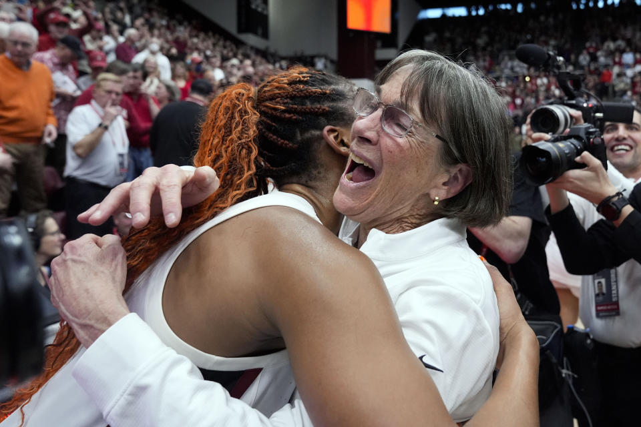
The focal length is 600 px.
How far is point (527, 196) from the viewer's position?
2271 mm

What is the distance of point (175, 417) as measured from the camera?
0.81 m

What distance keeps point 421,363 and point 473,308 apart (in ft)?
0.89

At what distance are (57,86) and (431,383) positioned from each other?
4656mm

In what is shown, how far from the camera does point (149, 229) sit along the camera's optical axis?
1.06 metres

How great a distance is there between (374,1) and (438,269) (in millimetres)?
11295

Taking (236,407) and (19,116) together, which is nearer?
(236,407)

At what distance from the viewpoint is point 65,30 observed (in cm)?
546

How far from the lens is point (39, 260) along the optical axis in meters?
2.64

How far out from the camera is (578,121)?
2.12m

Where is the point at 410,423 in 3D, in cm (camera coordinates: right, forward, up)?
(12, 77, -27)

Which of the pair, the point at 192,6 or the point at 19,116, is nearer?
the point at 19,116

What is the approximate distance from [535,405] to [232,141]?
72 centimetres

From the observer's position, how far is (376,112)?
1.35 metres

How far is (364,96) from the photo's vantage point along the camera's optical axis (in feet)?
4.45

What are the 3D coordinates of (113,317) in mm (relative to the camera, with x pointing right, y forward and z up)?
(-302, 881, -152)

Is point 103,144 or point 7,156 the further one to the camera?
point 103,144

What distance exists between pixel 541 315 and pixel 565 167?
0.56 meters

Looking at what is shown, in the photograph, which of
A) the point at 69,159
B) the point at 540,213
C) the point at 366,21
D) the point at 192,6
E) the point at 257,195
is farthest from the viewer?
the point at 192,6

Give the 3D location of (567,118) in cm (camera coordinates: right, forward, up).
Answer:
(86, 209, 33)

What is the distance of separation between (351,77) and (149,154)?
9198mm

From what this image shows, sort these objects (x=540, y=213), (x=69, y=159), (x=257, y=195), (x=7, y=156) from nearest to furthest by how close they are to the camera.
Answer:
(x=257, y=195) → (x=540, y=213) → (x=7, y=156) → (x=69, y=159)

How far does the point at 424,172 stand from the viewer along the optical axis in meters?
1.37
